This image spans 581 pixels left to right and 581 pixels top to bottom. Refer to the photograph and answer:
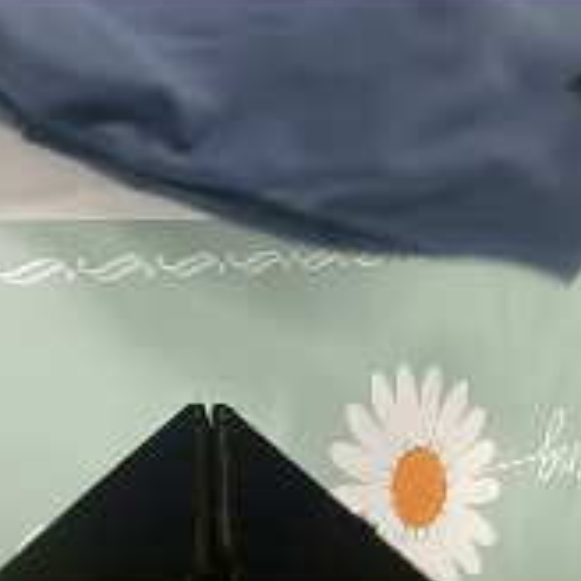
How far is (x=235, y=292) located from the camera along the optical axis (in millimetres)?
365

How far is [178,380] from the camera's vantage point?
0.34 metres

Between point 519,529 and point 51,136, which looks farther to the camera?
point 519,529

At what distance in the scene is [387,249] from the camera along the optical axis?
42.9 centimetres

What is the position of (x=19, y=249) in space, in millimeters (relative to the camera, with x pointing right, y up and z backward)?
(-99, 15, -306)

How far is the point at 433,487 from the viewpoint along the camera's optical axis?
0.43 metres

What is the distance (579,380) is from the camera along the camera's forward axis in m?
0.52

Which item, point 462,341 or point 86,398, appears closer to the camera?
point 86,398

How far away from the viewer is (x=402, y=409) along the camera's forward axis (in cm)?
42.2

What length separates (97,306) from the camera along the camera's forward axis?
32.3cm

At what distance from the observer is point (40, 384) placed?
1.000 feet

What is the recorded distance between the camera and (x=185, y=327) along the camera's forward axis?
347 millimetres

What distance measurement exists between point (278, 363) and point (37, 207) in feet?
0.41

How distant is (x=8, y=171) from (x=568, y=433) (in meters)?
0.35

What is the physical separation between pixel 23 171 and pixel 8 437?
98 mm

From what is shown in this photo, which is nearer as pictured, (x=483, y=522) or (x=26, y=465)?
(x=26, y=465)

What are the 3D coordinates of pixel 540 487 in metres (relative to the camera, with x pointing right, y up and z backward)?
(0.138, -0.109, -0.482)

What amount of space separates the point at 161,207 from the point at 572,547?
31.6 centimetres

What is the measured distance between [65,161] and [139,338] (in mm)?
75

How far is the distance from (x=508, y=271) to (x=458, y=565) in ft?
0.53

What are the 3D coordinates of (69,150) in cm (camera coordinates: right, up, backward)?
(-8.5, 5.4, -32.3)
